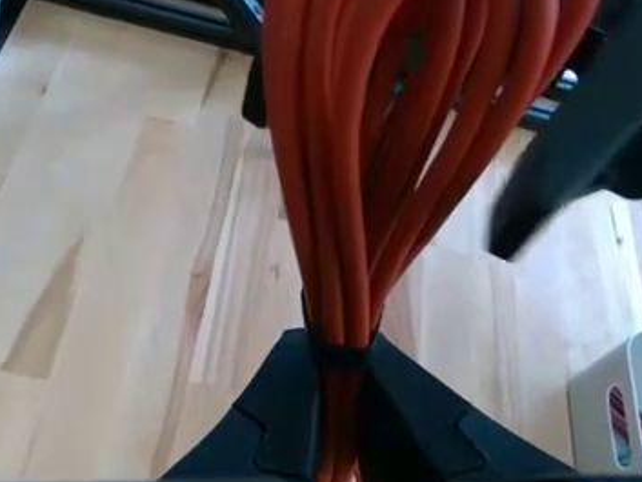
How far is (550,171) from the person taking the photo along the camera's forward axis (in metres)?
0.08

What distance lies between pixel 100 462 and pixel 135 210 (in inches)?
7.80

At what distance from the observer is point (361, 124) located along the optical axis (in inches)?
3.14

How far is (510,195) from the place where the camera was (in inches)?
3.21

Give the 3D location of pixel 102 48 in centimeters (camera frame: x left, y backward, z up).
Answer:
(20.7, -54.6, 18.2)

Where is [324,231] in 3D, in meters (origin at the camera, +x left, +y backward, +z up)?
(0.000, -0.082, 0.001)

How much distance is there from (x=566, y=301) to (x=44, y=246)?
450 millimetres

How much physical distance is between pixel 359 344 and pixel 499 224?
28mm

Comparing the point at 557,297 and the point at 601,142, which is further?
the point at 557,297

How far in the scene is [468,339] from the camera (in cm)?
49.9

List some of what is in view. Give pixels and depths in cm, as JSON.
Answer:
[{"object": "coil", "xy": [331, 315], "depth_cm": 8.9}]

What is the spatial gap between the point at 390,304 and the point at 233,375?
0.14 m

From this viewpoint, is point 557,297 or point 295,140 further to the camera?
point 557,297

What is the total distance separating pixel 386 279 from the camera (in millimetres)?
90

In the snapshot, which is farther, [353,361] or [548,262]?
[548,262]

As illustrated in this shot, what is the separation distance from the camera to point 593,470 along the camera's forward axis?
0.45 metres

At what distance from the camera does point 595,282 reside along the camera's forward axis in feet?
1.86

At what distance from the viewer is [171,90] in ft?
1.79
